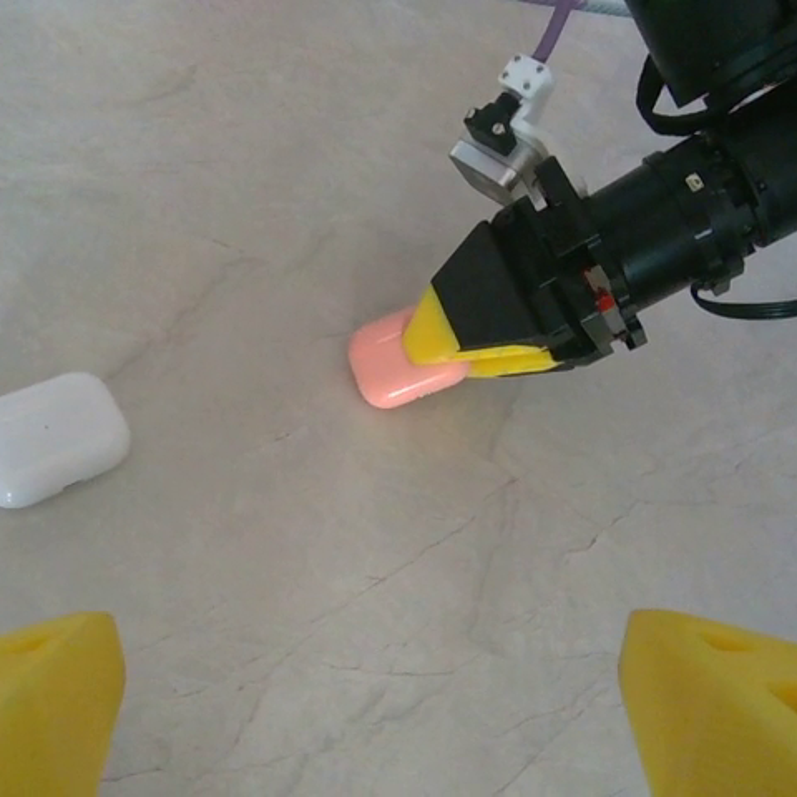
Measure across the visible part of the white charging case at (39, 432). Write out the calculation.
Actual size ≈ 4.2 cm
Opposite edges: (21, 391), (65, 488)
Size in the image = √((65 - 21)² + (488 - 391)²) = 107 px
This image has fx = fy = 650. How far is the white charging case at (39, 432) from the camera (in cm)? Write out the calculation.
Distance = focal length × actual size / size in the image = 650 × 4.2 / 107 = 25.5 cm
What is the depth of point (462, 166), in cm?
32.3
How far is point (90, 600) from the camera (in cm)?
24.9
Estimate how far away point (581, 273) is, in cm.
26.4
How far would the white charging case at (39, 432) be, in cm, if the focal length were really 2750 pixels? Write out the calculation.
Distance = focal length × actual size / size in the image = 2750 × 4.2 / 107 = 107.9 cm
